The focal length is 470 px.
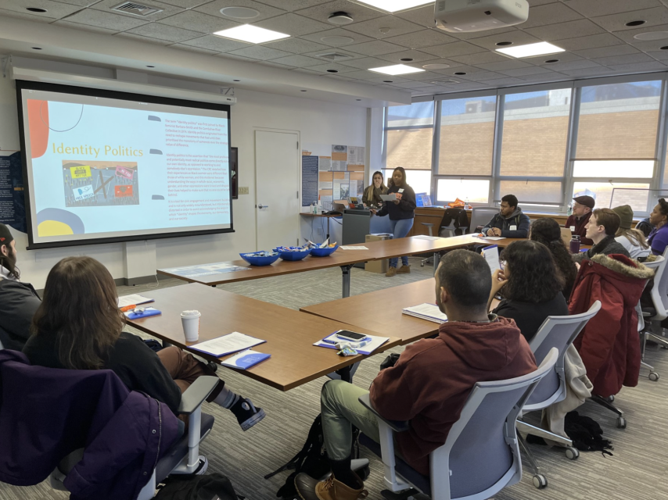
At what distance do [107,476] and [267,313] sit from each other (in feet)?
4.26

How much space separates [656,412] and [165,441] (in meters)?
3.14

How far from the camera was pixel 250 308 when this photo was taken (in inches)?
105

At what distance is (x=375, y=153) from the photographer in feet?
31.2

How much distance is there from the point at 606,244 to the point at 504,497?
1880 mm

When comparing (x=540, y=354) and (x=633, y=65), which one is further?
(x=633, y=65)

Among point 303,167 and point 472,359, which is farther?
point 303,167

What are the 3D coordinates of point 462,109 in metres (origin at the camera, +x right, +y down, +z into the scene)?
(2.35, -2.57, 8.55)

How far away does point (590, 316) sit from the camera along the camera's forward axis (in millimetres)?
2121

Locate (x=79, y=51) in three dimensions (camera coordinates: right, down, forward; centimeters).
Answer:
(-267, -209, 490)

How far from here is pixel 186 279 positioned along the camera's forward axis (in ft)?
11.2

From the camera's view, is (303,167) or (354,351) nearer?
(354,351)

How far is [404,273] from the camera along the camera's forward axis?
7.24 m

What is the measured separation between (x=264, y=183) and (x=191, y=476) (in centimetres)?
638

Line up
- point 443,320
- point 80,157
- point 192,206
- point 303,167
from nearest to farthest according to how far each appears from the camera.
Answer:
point 443,320, point 80,157, point 192,206, point 303,167

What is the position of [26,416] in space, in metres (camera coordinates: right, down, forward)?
(-0.89, 0.48, 1.36)

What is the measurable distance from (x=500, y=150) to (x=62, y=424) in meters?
8.08

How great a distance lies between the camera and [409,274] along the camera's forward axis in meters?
7.20

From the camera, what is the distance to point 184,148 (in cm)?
655

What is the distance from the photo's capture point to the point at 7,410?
1387 mm

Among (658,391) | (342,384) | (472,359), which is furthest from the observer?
(658,391)

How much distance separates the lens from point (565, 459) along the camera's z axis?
2.52 metres

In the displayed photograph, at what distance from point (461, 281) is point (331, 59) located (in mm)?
5159
